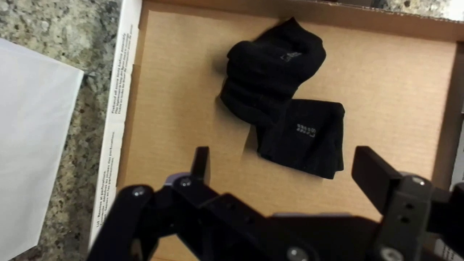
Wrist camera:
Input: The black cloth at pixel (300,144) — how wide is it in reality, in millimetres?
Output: About 98 millimetres across.
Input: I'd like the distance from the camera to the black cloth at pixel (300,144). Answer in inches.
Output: It's roughly 12.3 inches from the lens.
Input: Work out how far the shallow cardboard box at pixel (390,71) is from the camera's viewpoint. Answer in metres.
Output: Looks like 0.311 metres.
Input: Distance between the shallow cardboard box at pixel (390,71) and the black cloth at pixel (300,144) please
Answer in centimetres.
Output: About 13.5 centimetres apart.
